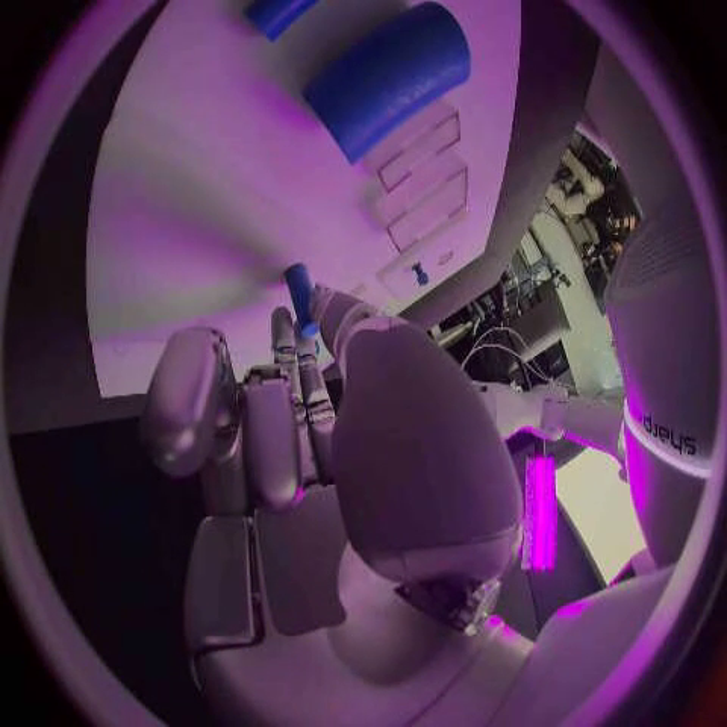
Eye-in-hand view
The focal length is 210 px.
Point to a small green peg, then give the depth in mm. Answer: No small green peg in this image.
